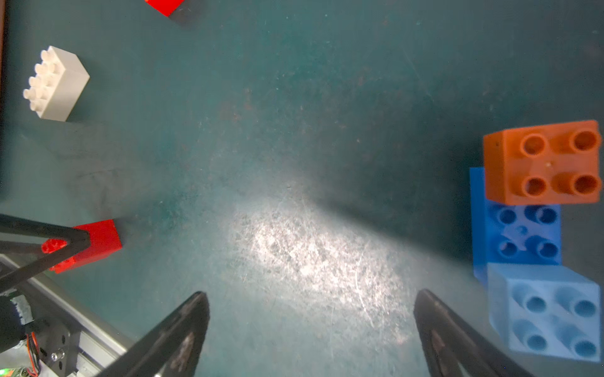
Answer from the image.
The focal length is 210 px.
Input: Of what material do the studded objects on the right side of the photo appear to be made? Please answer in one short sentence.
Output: They appear to be made of plastic.
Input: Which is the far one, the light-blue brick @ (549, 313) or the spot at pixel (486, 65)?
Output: the spot at pixel (486, 65)
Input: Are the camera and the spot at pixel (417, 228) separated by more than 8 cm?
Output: yes
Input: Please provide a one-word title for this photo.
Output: Bricks
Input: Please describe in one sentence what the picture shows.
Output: The picture shows several colourful toy building bricks on a dark, greenish surface, with dark gripper fingers visible at the bottom edge.
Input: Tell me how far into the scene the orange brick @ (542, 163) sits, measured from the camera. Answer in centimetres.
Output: 9.1 cm
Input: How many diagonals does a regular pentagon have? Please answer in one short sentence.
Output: A regular pentagon has five diagonals.
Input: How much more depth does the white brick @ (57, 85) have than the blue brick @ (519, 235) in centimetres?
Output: 11.0 cm
